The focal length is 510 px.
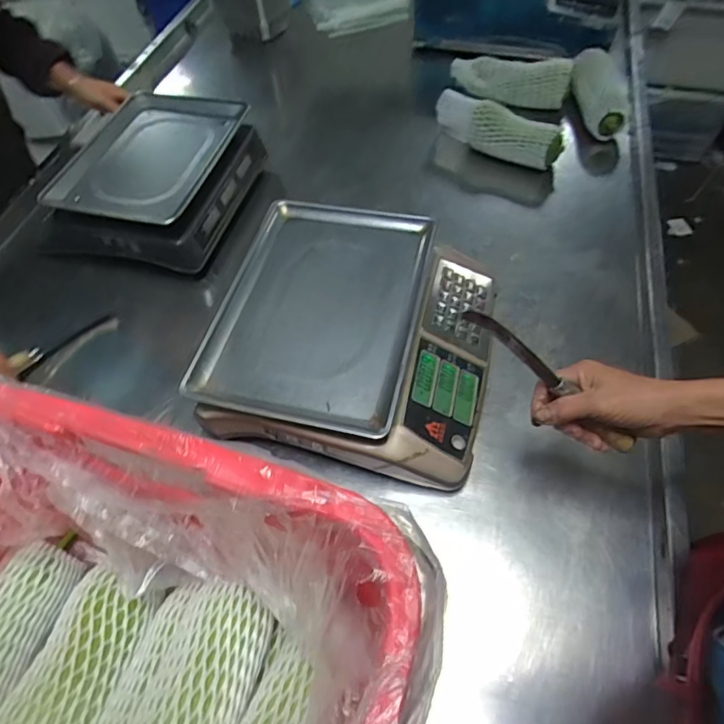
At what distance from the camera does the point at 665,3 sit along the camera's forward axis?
1.628m

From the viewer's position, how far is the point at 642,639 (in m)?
0.517

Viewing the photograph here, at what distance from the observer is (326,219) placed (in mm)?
721

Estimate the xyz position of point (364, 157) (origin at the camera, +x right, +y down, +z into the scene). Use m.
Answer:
(0.006, -0.538, 1.332)

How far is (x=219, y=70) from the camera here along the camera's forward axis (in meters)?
1.257

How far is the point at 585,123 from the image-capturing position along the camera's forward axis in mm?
967

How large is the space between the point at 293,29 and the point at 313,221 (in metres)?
0.712

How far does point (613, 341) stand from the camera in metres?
0.735

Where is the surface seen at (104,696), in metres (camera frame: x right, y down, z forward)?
(-0.211, 0.274, 0.416)

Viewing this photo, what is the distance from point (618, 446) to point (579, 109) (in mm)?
783

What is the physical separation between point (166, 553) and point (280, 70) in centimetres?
115.6

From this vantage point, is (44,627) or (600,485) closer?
(44,627)

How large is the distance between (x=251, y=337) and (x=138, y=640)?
0.329 m

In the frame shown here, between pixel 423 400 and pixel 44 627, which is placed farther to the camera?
pixel 423 400

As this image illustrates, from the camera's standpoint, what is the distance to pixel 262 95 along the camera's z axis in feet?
4.123

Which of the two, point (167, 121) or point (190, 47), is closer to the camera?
point (167, 121)

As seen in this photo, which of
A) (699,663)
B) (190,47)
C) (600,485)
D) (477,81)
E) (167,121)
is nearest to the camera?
(699,663)

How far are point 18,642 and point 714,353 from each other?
193.6 centimetres

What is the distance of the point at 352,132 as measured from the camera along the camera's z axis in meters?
1.308

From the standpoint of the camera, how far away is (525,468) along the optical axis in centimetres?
62.0

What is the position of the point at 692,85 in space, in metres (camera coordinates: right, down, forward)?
(1.132, -0.948, 1.737)

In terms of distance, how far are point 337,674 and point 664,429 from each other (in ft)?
1.139

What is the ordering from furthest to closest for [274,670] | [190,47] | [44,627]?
1. [190,47]
2. [44,627]
3. [274,670]
